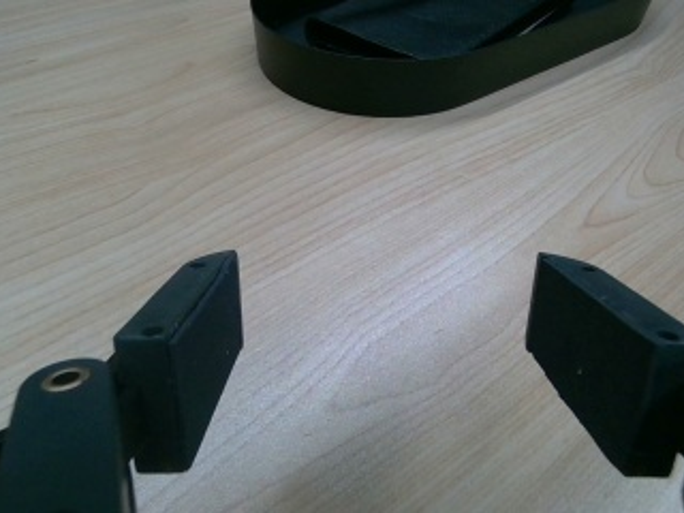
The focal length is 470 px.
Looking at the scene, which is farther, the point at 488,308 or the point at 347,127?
the point at 347,127

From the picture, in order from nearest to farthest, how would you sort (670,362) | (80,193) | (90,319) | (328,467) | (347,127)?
(670,362), (328,467), (90,319), (80,193), (347,127)

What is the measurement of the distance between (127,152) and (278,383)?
0.467 feet

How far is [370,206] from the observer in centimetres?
19.7

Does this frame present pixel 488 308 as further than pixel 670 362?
Yes

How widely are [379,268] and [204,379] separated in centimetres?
10.3

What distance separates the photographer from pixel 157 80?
0.264 meters

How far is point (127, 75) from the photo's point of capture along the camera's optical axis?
0.875ft

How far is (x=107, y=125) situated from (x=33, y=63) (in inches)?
3.63

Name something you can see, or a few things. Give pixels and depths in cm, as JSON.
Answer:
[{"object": "tray wall", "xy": [392, 90], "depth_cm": 23.0}]

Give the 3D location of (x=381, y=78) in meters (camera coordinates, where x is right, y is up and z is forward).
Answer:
(0.019, 0.087, 0.225)

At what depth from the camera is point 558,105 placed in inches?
9.81

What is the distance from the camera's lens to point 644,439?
0.230 ft

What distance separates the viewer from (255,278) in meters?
0.171

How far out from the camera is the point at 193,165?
213 millimetres

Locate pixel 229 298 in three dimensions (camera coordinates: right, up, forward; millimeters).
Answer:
(-23, -9, 95)

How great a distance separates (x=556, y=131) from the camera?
23.3cm

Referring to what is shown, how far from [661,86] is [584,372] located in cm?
25.7
